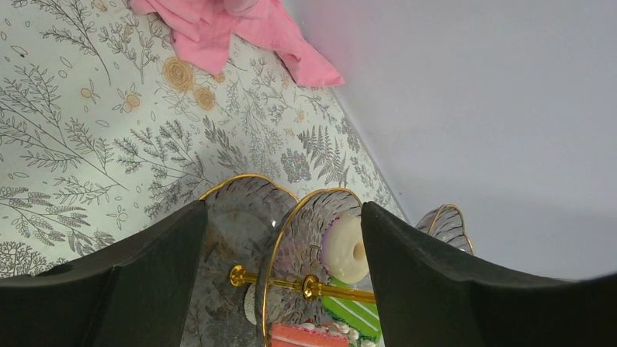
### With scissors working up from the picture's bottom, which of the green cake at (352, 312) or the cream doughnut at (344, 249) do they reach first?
the green cake

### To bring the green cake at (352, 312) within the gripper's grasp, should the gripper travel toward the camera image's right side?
yes

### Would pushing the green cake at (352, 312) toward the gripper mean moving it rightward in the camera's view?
no

